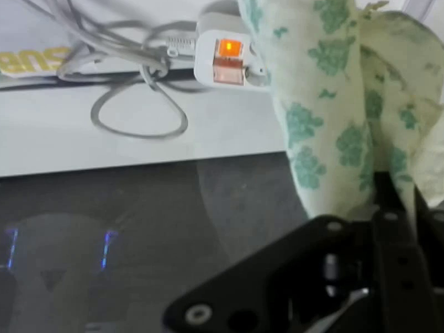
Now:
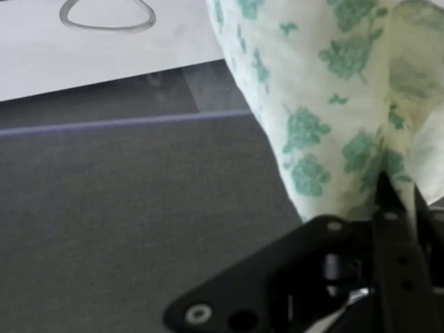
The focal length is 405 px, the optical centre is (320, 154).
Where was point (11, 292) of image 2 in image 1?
out of view
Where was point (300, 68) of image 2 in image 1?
moved
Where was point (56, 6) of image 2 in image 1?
[88, 101]
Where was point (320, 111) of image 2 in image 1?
moved
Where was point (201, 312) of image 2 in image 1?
on the gripper
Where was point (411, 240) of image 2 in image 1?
on the gripper
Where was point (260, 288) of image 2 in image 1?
on the gripper
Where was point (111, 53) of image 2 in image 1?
[133, 142]
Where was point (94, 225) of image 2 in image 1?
[86, 332]
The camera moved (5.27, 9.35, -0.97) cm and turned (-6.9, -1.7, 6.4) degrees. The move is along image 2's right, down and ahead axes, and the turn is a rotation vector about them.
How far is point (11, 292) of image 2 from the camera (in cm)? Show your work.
In image 1: out of view, so can't triangulate
Depth ~ 50.3 cm
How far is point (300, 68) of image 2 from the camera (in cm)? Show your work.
In image 1: it moved, so can't triangulate
Depth ~ 13.9 cm
